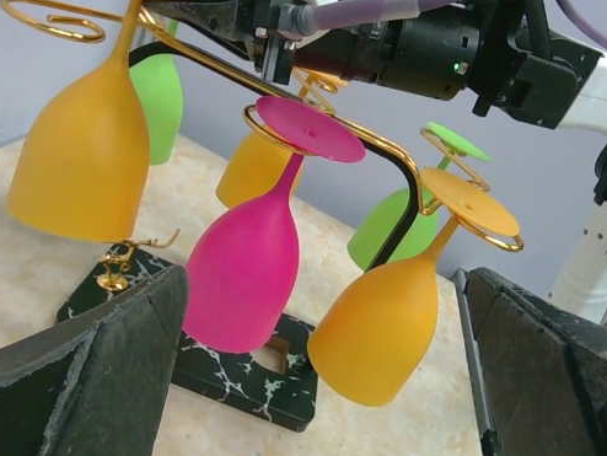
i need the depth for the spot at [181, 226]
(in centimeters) approx. 66.5 cm
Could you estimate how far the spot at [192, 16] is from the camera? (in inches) approx. 11.0 in
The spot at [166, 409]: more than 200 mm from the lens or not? yep
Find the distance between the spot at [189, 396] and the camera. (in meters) approx. 0.461 m
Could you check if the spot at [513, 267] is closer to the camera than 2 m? yep
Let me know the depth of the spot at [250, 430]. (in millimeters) approx. 462 mm
